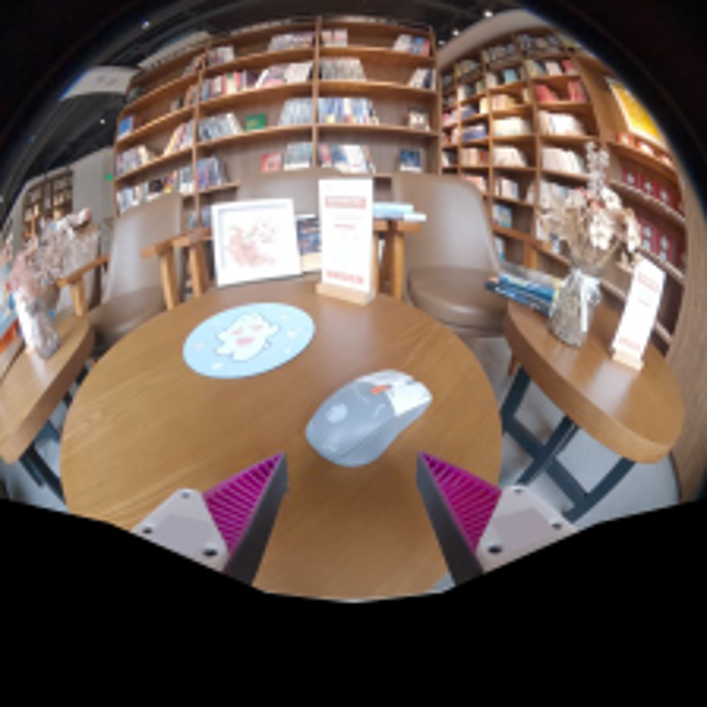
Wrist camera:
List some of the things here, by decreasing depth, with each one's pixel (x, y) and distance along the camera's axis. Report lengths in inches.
- book: [269, 162]; 65.3 in
- book: [411, 159]; 64.6 in
- brown leather chair: [449, 263]; 42.0 in
- book: [307, 228]; 36.4 in
- white picture frame: [250, 241]; 32.5 in
- book: [531, 301]; 19.5 in
- white sign stand: [345, 206]; 16.2 in
- blue round mouse pad: [254, 339]; 14.7 in
- glass vase: [572, 314]; 13.9 in
- gray computer mouse: [364, 415]; 8.7 in

